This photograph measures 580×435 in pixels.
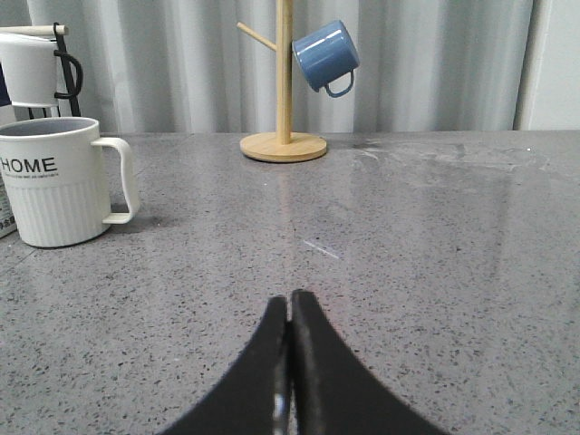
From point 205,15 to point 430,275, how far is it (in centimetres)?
58.0

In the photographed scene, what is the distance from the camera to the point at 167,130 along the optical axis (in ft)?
2.653

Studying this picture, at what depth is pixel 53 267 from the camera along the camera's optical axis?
345 mm

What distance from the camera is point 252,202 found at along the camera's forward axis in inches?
18.35

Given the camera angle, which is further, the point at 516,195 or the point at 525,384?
the point at 516,195

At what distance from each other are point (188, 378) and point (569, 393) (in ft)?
0.624

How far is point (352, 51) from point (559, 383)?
44.2 cm

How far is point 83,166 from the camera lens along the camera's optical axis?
0.366m

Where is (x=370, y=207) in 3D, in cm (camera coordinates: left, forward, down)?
(-8.3, 44.6, 0.1)

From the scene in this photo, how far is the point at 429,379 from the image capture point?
0.757 ft

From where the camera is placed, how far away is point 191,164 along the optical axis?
1.980ft

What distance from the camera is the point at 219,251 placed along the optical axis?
36.5 centimetres

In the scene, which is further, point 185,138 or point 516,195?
point 185,138

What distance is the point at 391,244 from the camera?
1.218ft

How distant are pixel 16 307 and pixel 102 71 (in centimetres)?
56.8

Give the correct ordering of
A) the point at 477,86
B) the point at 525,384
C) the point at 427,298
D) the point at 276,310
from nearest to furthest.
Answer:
the point at 276,310 < the point at 525,384 < the point at 427,298 < the point at 477,86

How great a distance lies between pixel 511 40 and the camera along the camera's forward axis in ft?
2.311

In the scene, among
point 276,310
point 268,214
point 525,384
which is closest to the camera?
point 276,310

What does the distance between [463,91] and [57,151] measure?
64.7 cm

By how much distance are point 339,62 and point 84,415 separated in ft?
1.556

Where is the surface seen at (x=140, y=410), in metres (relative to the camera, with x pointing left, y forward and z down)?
(0.070, 0.216, 0.097)

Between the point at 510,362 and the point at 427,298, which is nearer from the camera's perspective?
the point at 510,362

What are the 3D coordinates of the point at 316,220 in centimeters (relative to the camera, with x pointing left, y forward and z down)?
(-2.8, 41.8, 1.3)
